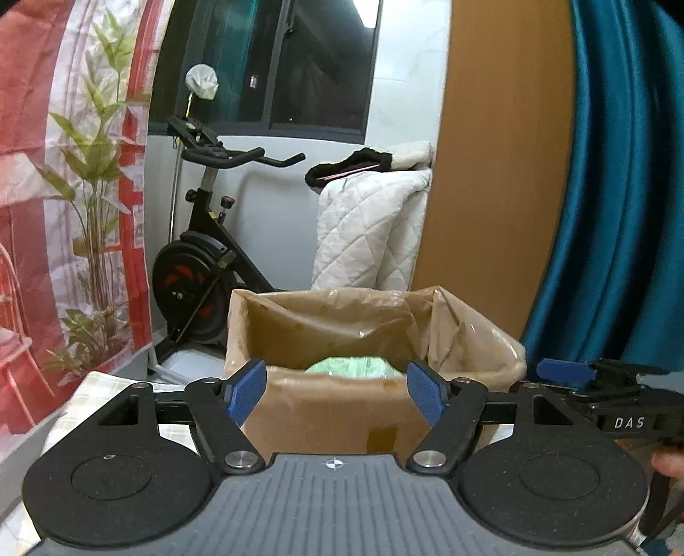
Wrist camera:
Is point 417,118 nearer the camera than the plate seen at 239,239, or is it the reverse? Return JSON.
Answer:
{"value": null}
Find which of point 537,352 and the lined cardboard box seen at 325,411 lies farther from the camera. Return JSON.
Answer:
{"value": "point 537,352"}
